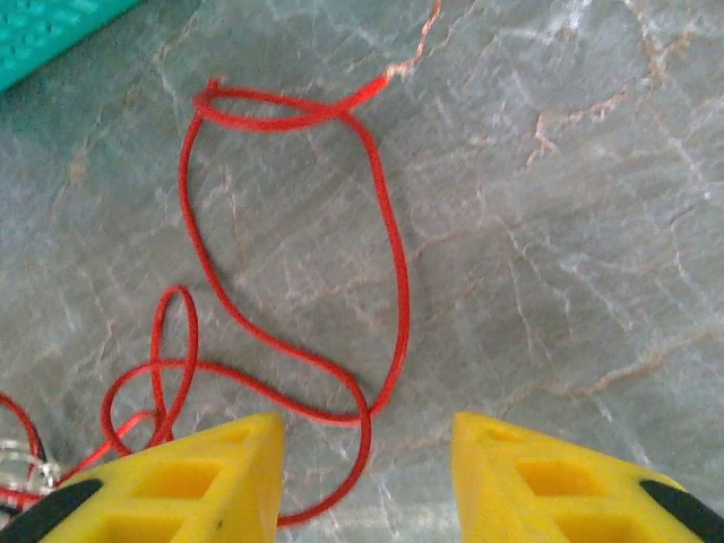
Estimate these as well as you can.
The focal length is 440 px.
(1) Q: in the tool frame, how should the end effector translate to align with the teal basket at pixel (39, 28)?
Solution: 12.4 cm to the left, 8.1 cm up
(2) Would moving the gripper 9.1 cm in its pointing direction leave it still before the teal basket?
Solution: yes
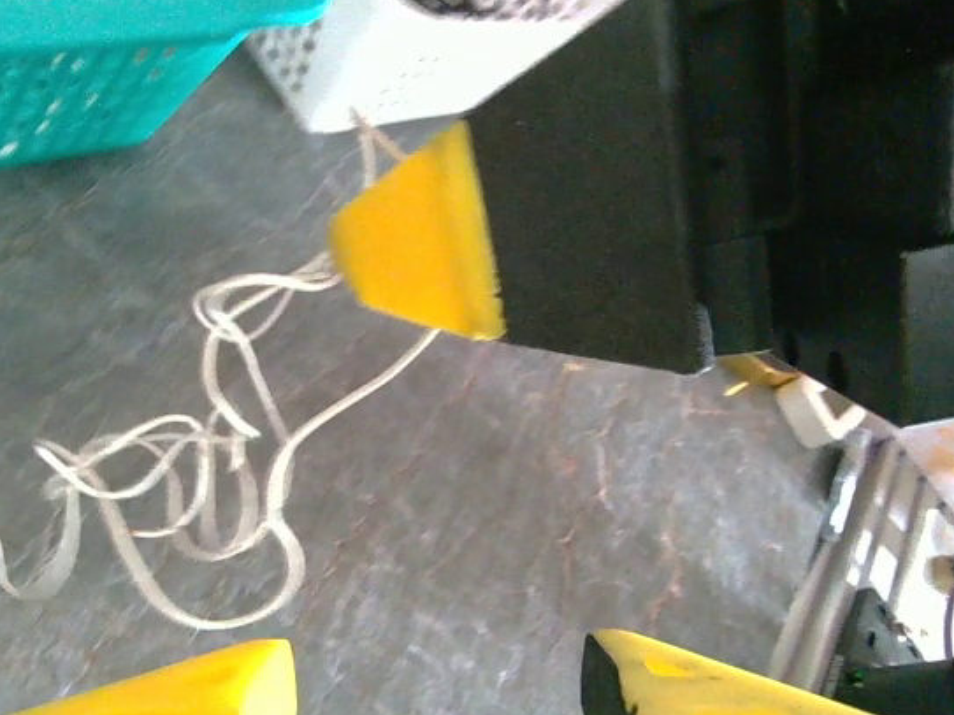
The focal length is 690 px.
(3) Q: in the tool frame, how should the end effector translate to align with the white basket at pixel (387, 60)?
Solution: 2.3 cm to the left, 8.0 cm up
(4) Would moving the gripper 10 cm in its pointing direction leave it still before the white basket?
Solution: yes
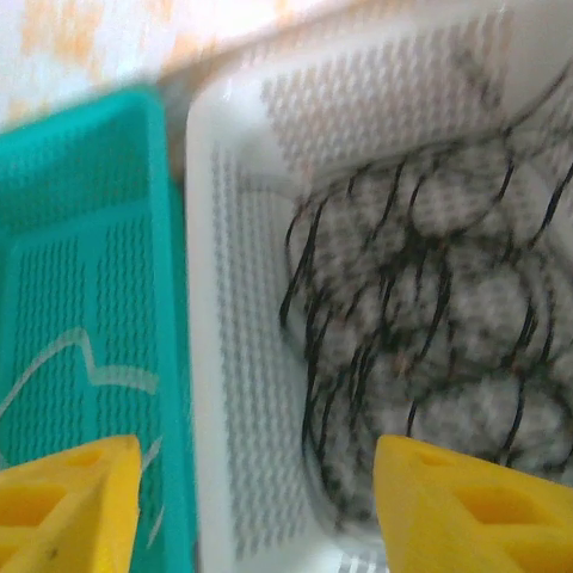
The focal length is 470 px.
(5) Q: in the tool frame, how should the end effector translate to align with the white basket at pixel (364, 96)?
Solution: 7.6 cm to the right, 4.7 cm up
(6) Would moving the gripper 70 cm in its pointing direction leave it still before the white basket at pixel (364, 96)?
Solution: no
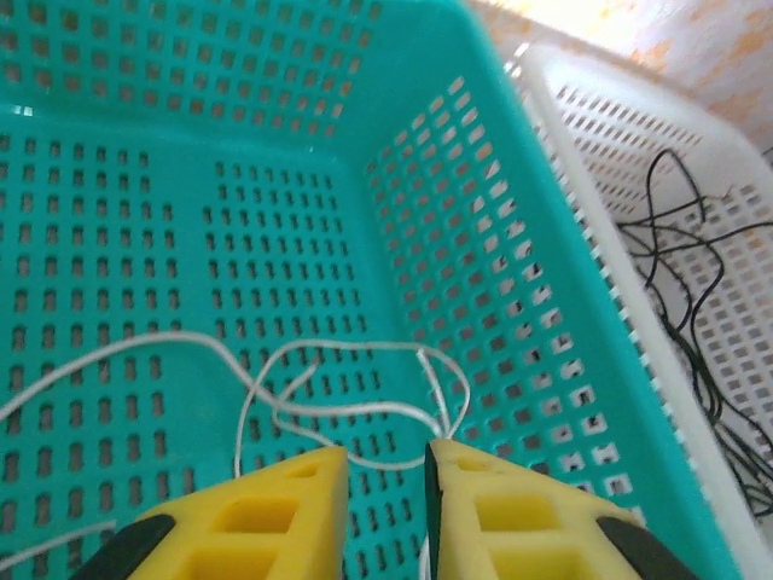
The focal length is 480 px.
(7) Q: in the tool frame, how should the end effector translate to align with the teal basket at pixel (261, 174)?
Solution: 6.9 cm to the left, 1.6 cm up
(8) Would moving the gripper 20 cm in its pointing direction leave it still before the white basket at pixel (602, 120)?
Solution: yes
